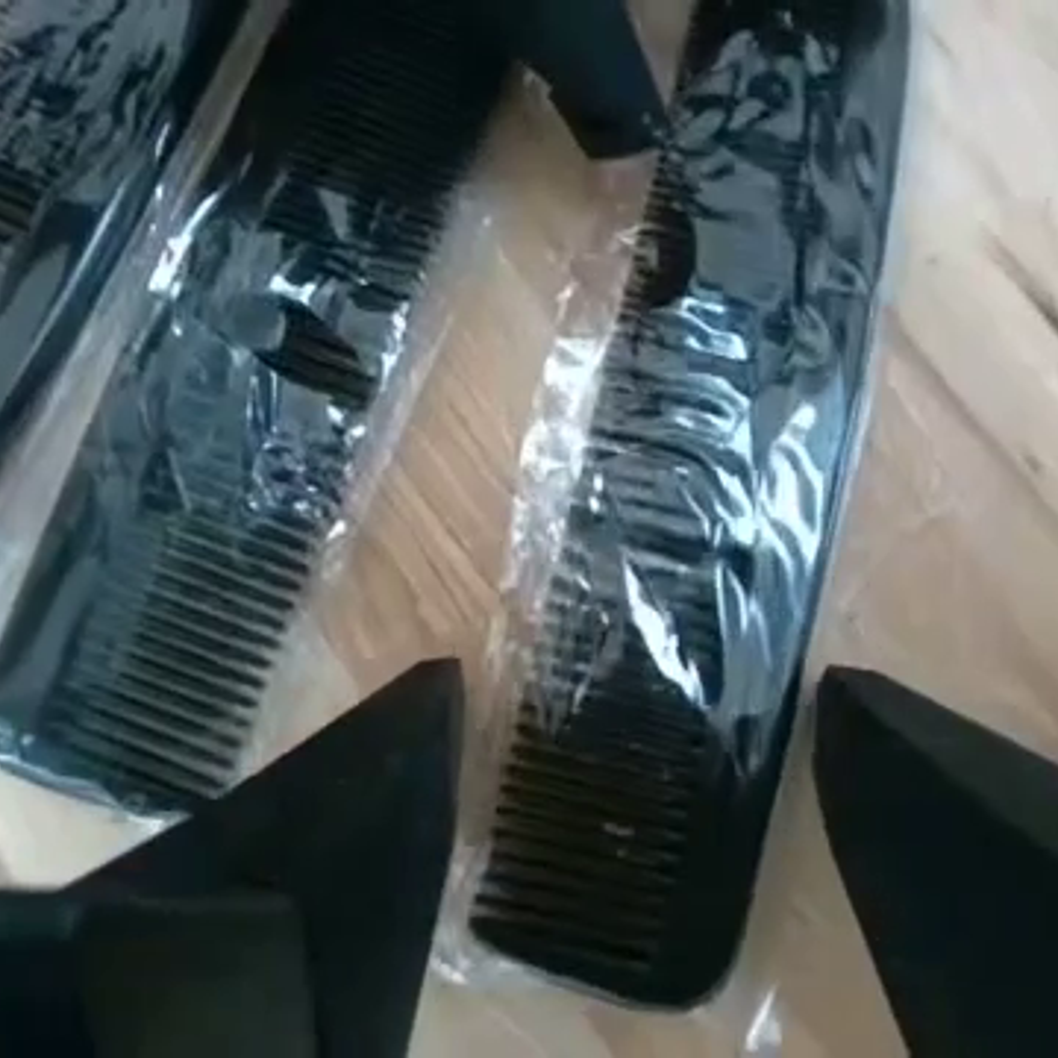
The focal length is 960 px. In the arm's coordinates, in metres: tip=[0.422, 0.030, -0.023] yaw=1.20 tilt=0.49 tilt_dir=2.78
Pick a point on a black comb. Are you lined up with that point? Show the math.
Black comb: at (642, 768)
Where the gripper would land: (641, 694)
Error right in the image ≈ -0.002 m
Error up in the image ≈ -0.007 m
Image right, in the arm's axes = (cos(yaw), sin(yaw)) = (cos(1.20), sin(1.20)) = (0.362, 0.932)
Image up, in the arm's axes = (-sin(yaw), cos(yaw)) = (-0.932, 0.362)
Move = error right × image right + error up × image up = -0.002 × (0.362, 0.932) + (-0.007) × (-0.932, 0.362) = (0.006, -0.004) m
New position = tip + move = (0.422, 0.030) + (0.006, -0.004) = (0.428, 0.026) m
Length of the move = √(0.006² + (-0.004)²) = 0.007 m
Lined up (within 0.02 m)? 0.007 < 0.02, so yes
